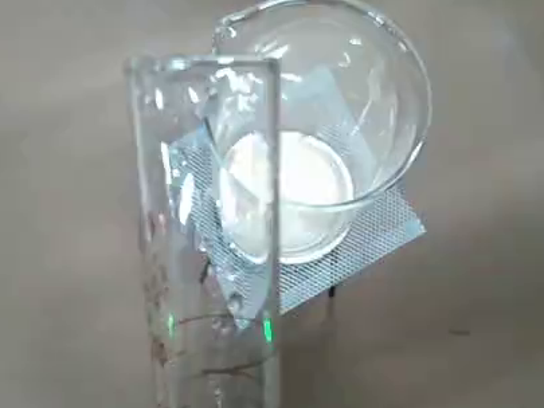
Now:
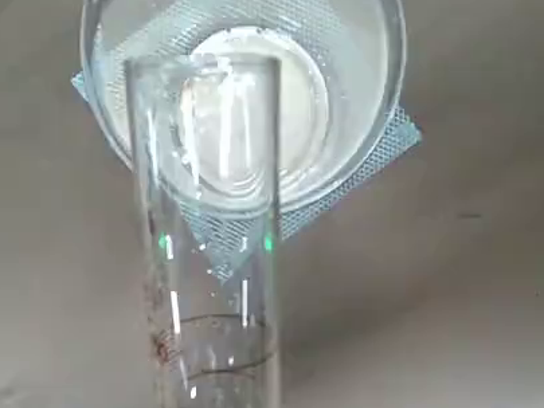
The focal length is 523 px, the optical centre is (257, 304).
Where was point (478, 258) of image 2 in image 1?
[467, 372]
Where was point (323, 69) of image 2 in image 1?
[347, 166]
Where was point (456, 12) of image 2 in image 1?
[446, 170]
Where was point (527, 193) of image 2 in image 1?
[509, 319]
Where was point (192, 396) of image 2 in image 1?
moved
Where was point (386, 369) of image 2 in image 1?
out of view
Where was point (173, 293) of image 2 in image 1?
moved
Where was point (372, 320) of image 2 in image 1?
out of view
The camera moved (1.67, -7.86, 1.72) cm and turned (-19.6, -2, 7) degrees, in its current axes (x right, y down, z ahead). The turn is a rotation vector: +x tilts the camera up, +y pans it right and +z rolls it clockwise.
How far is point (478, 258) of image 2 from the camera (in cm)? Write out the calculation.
Same point in image 1: (467, 372)
Lens distortion: small
With the camera's turn undone = (467, 372) rotated by (19.6, 2, -7) degrees = (490, 162)
Parallax in y = 162 - 258 = -96 px
Pixels from centre = 162 - 304 = -142 px
Depth = (focal length * move down - pixels from centre * move ahead) / parallax = (523 * (-7.86) - (-142) * 1.72) / (-96) = (-4110.78 - (-244.24)) / (-96) = -3866.54 / (-96) = 40.3 cm
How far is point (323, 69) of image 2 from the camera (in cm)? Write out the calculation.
Same point in image 1: (347, 166)
Lens distortion: small
With the camera's turn undone = (347, 166) rotated by (19.6, 2, -7) degrees = (351, -69)
Parallax in y = -69 - 69 = -138 px
Pixels from centre = -69 - 304 = -373 px
Depth = (focal length * move down - pixels from centre * move ahead) / parallax = (523 * (-7.86) - (-373) * 1.72) / (-138) = (-4110.78 - (-641.56)) / (-138) = -3469.22 / (-138) = 25.1 cm
